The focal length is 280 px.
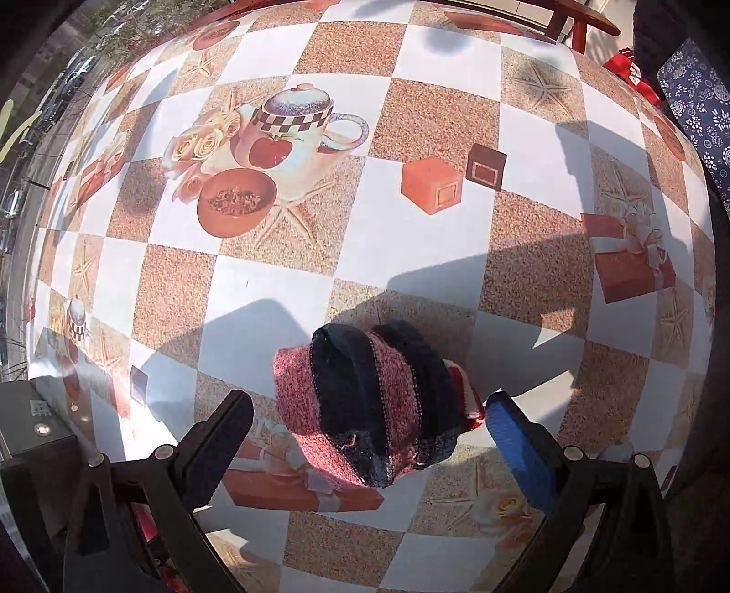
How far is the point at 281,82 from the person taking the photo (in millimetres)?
128

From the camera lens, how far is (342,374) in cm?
8.7

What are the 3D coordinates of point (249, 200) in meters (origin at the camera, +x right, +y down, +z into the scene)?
(-0.062, -0.058, 0.129)

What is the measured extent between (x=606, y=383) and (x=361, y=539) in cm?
16.4

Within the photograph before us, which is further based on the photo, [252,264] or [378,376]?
[252,264]

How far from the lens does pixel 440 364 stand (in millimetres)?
82

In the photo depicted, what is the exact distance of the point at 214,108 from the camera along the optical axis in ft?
0.44

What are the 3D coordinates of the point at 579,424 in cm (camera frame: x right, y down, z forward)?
(11.6, 6.2, 11.3)

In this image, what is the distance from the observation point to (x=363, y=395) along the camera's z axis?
75 mm

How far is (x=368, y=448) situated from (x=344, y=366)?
0.089 feet

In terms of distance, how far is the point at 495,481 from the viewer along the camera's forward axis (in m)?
0.12

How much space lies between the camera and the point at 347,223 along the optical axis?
4.91 inches

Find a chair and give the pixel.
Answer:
(575, 18)

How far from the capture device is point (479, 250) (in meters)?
0.12

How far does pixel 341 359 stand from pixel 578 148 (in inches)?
7.12

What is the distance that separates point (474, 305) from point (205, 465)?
121 mm

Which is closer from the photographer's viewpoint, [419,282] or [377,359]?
[377,359]
